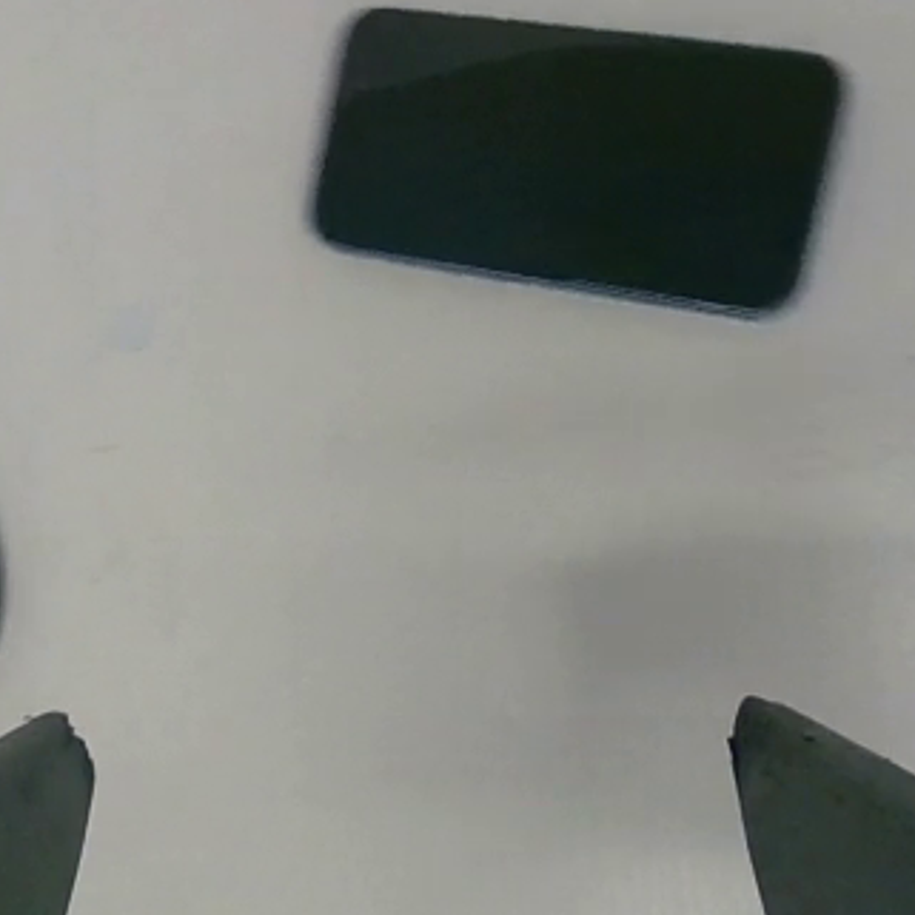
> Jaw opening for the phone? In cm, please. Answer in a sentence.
I'd say 7.1cm.
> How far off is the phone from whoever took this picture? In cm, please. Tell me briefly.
About 31.3cm.
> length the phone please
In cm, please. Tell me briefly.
Probably 14.4cm.
